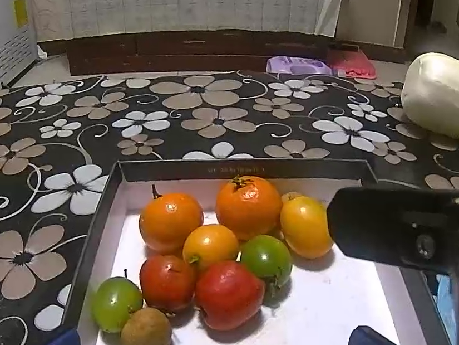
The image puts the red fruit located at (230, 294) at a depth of 20.4 cm.
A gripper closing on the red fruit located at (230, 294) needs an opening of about 3.2 cm.
